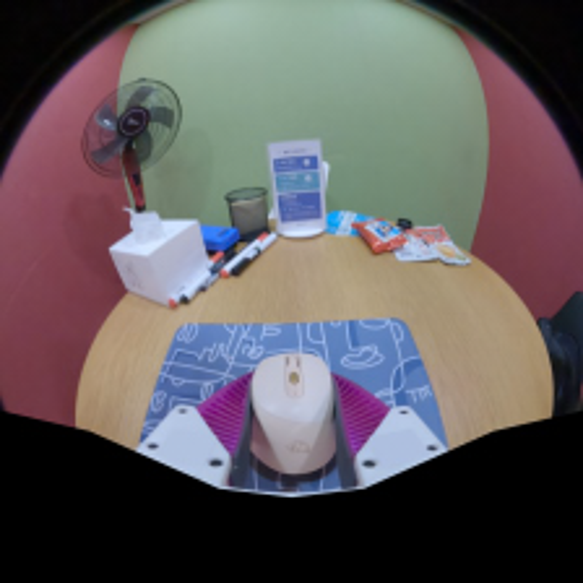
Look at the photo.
camera depth of the spot at (324,433) (cm): 11.8
closer one (the spot at (350,113), the spot at (284,446)): spot at (284,446)
distant one of the spot at (217,175), the spot at (201,277): spot at (217,175)
camera-to-spot at (298,339) distance (cm): 25.9
